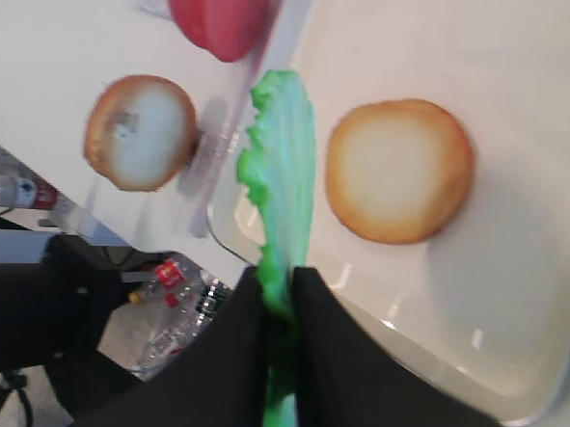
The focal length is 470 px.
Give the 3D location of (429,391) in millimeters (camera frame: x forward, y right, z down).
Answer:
(67, 20, 25)

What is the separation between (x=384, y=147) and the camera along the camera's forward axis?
1.016 ft

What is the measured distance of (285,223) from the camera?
0.12 m

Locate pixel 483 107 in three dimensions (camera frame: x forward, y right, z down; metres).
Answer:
(0.297, 0.125, -0.067)

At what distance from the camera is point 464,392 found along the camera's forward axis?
281 mm

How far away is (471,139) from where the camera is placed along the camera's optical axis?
0.983 ft

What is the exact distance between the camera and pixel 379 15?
33.6 cm

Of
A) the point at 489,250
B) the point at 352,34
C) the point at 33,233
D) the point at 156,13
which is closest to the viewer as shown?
the point at 489,250

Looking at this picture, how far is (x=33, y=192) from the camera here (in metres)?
1.05

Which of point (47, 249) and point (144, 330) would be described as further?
point (144, 330)

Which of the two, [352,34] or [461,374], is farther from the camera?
[352,34]

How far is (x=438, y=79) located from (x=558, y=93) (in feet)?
0.23

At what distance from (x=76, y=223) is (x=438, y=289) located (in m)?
0.97

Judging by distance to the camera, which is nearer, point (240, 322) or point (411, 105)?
point (240, 322)

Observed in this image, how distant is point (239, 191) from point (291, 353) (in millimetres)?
283

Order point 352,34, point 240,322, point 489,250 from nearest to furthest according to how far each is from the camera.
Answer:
point 240,322
point 489,250
point 352,34

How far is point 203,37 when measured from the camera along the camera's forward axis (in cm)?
33.1

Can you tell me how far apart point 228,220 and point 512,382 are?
0.739 ft

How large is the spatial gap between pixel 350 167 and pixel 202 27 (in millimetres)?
142

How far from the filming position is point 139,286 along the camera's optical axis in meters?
1.13

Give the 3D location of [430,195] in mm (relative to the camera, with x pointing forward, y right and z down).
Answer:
(295, 91, -11)

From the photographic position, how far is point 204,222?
0.41 metres

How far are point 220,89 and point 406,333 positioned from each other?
0.25m
